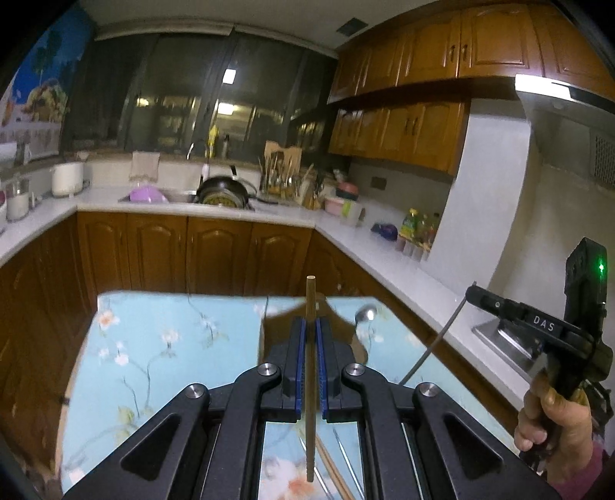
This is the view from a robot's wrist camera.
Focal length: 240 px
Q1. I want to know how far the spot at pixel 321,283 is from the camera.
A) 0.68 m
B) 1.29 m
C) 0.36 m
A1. B)

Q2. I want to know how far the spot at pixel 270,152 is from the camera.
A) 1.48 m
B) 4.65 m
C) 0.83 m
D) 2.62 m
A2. A)

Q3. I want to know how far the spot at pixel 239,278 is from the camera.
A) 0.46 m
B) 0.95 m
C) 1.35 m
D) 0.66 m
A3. C)

